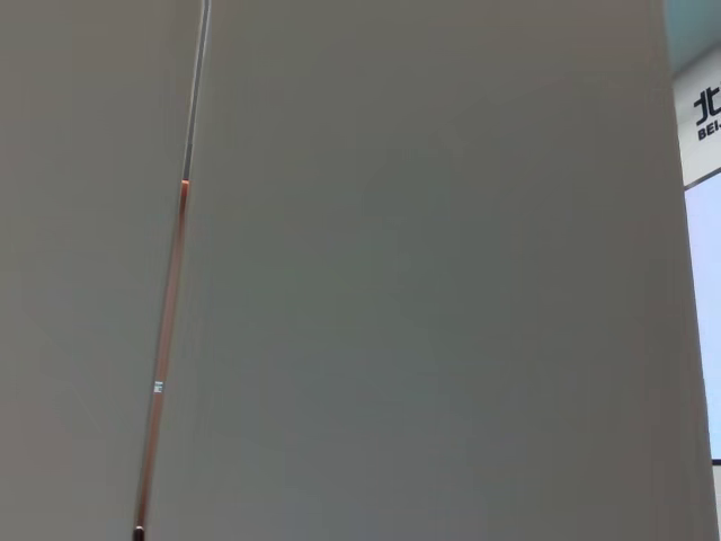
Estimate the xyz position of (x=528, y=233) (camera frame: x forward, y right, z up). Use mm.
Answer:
(520, 122, 29)

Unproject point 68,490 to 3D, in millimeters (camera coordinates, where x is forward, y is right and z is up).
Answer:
(373, -162, -118)

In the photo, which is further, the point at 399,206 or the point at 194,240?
the point at 399,206

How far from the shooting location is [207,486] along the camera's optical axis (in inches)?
15.64

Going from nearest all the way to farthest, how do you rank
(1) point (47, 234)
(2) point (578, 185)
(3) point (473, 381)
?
1. (1) point (47, 234)
2. (3) point (473, 381)
3. (2) point (578, 185)

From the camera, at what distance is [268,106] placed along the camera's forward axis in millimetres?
470

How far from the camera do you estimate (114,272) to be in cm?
41.0

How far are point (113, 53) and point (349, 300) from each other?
0.721ft

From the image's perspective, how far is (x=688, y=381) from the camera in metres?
0.54

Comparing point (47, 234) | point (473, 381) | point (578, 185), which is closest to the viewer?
point (47, 234)

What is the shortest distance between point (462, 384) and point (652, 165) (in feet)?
0.87

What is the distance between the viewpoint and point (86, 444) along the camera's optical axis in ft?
1.25

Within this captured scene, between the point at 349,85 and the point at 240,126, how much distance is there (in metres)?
0.09

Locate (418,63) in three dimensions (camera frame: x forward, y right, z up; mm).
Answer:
(522, 38, 159)

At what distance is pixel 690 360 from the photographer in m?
0.54

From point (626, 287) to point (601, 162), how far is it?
0.343ft

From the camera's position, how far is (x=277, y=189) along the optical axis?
0.46 meters

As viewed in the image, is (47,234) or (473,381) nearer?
(47,234)

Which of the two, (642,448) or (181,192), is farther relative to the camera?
(642,448)

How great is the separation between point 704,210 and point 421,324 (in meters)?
5.43

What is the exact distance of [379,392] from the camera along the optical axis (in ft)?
1.47

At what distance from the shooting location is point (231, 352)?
0.42 m

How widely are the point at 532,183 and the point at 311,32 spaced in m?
0.20
